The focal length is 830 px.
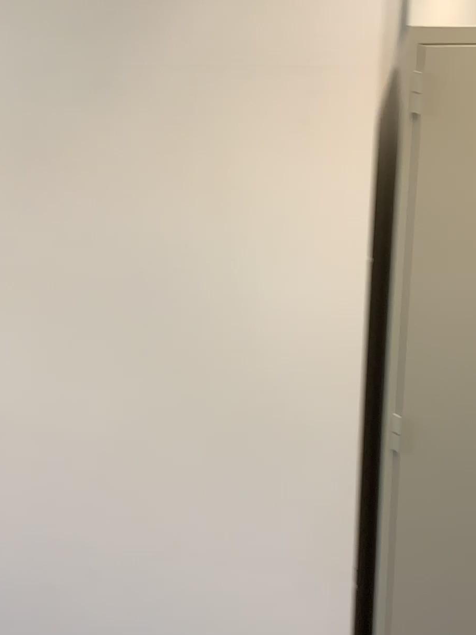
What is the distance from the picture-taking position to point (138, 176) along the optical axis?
6.66 feet

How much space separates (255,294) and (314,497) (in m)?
0.54

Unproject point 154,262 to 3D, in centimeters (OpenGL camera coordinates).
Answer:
(-21, 13, -206)

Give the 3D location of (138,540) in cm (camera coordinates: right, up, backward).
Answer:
(-26, -59, -218)

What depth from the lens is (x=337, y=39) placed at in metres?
1.91

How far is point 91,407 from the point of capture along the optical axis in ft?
7.03

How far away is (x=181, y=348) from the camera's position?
208 centimetres

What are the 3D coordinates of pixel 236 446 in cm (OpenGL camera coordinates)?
(0, -33, -211)

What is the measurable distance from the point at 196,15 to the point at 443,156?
654mm

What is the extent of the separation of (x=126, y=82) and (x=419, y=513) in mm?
1262

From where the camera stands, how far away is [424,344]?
1988 mm

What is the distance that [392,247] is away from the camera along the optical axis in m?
1.98

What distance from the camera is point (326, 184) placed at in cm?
197

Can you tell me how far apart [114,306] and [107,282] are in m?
0.06

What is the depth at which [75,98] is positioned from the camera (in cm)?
202

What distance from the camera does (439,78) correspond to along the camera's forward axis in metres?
1.89

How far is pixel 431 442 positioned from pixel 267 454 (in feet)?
1.34

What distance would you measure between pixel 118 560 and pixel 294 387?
670mm
